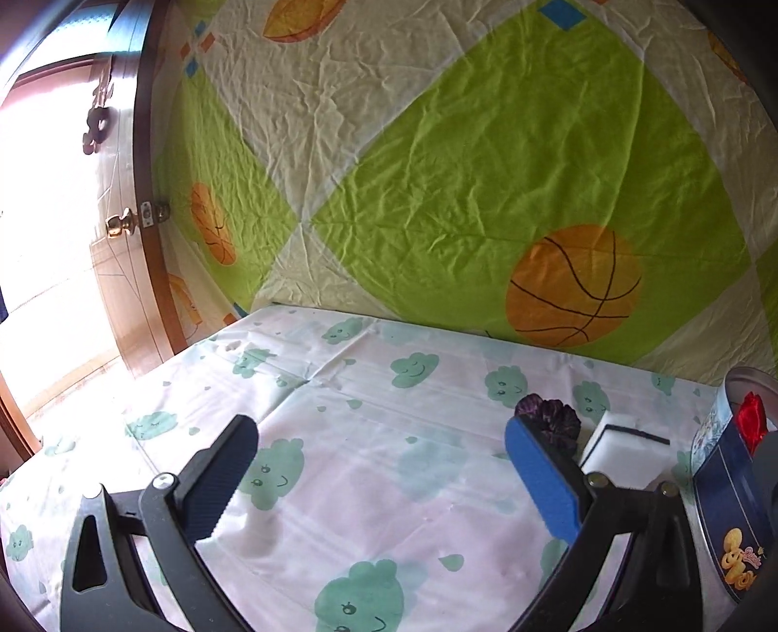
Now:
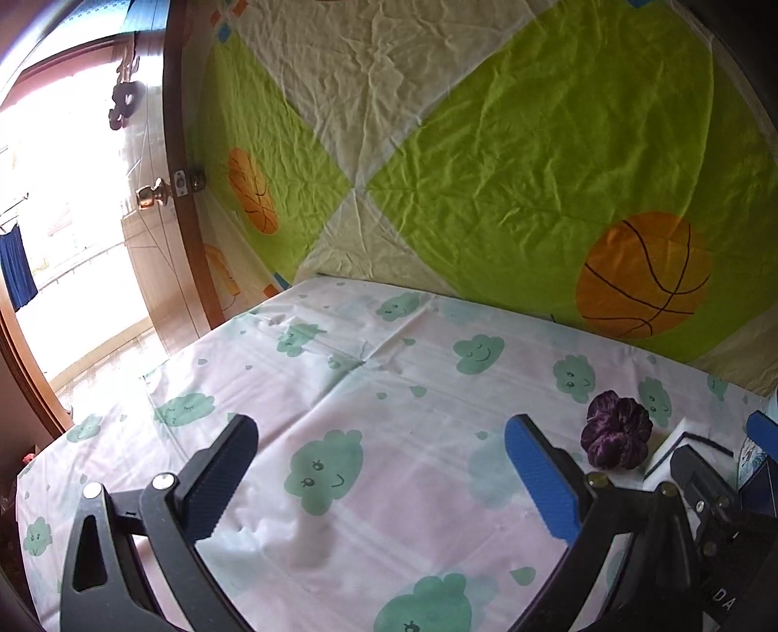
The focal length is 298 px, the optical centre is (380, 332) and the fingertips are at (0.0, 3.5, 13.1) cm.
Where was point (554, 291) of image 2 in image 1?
[484, 309]
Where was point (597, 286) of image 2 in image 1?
[525, 300]
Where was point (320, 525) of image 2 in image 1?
[266, 518]
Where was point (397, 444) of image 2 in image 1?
[334, 449]
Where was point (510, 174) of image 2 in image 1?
[437, 203]
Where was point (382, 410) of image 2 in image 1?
[322, 420]
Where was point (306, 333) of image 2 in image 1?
[258, 357]
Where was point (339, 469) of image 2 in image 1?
[283, 472]
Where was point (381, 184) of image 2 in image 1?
[324, 219]
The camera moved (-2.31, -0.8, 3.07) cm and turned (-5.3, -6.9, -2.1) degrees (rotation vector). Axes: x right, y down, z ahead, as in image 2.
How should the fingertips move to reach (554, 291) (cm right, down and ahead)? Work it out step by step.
Same point in image 1: (484, 309)
Lens distortion: too large to triangulate
Depth by eye ≈ 26.1 cm
Right of the camera ≈ 17.5 cm
Down from the camera ≈ -4.1 cm
From the fingertips = (right, down, depth) - fingertips = (17.5, -4.1, 26.1) - (0.0, 3.5, 13.1) = (17.5, -7.6, 13.0) cm
Between the fingers? no
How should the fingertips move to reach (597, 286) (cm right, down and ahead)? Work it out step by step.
Same point in image 1: (525, 300)
Lens distortion: too large to triangulate
Depth by eye ≈ 22.6 cm
Right of the camera ≈ 20.7 cm
Down from the camera ≈ -4.4 cm
From the fingertips = (right, down, depth) - fingertips = (20.7, -4.4, 22.6) - (0.0, 3.5, 13.1) = (20.7, -7.9, 9.5) cm
Between the fingers? no
